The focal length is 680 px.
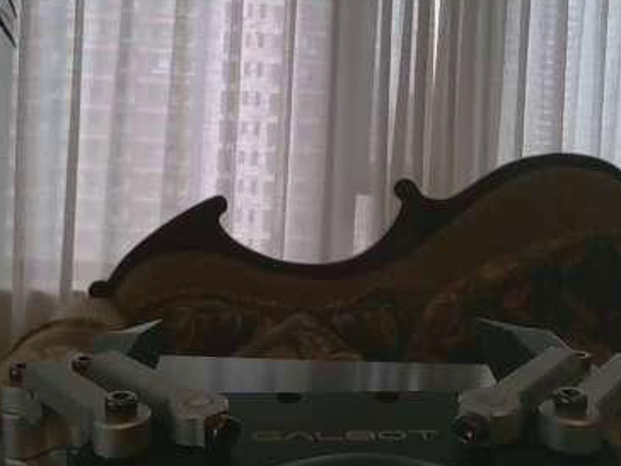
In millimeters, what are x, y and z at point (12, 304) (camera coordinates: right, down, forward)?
(-1069, 256, 2394)

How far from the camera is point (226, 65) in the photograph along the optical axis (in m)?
2.416

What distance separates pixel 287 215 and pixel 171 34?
0.786 meters

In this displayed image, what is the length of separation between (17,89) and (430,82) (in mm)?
1519

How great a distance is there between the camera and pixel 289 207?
251.1 centimetres

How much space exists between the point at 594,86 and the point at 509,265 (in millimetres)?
1230

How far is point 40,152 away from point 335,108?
1.082 meters

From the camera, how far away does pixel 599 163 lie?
202.8 centimetres

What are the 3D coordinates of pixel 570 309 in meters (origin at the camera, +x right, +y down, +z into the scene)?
(0.664, 0.194, 1.765)

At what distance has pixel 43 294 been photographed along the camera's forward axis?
7.903 ft

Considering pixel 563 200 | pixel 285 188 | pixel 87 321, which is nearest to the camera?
pixel 87 321

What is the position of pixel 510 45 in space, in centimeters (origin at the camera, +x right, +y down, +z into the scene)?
(77.8, -73.3, 259.5)

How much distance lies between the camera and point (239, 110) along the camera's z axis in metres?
2.443

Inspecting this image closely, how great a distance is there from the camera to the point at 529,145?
2.619 m

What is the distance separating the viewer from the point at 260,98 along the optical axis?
2450 millimetres

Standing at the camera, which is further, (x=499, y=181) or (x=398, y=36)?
(x=398, y=36)

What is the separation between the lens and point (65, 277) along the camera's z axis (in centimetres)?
240.6

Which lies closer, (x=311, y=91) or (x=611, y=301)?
(x=611, y=301)

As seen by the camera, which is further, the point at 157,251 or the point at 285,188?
the point at 285,188

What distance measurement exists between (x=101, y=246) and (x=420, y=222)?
1.162 metres

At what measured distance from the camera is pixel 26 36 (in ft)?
7.549

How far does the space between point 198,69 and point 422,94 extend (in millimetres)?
849

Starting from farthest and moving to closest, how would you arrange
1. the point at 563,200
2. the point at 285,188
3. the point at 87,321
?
1. the point at 285,188
2. the point at 563,200
3. the point at 87,321
